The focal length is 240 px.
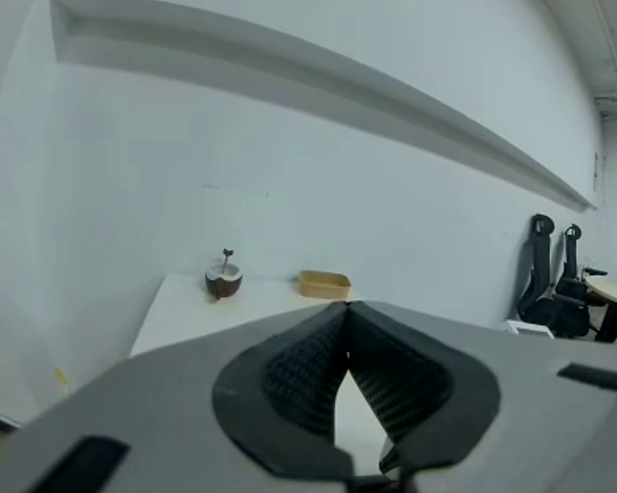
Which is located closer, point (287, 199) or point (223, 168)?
point (223, 168)

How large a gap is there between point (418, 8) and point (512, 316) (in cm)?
244.0

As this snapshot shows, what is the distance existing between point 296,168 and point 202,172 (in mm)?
297

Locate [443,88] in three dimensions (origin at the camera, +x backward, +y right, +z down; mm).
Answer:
(-664, 509, -581)

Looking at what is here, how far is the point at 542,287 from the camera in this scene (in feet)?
4.626

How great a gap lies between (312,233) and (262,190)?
0.767ft

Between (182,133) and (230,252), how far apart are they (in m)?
0.388

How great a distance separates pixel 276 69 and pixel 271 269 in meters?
0.676

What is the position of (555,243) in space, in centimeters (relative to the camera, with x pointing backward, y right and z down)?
(-175.9, 256.9, 13.8)

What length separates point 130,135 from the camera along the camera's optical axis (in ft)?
1.895

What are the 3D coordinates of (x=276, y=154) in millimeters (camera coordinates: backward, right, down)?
(-718, -109, -291)

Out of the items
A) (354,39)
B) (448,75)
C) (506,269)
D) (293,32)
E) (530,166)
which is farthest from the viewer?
(506,269)

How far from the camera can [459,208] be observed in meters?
1.061

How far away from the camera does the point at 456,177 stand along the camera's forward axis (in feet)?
3.262

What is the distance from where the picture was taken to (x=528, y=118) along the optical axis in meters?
0.901

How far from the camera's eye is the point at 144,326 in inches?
19.03

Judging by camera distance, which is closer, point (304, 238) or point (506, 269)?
point (304, 238)

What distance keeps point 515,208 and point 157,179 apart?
200.2 centimetres

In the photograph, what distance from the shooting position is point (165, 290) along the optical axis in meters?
0.639

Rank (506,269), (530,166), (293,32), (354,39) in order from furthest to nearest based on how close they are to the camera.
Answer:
(506,269) > (530,166) > (354,39) > (293,32)

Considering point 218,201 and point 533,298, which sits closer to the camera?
point 218,201

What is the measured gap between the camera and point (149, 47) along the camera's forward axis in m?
0.495

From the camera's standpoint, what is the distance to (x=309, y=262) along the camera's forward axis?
877 millimetres
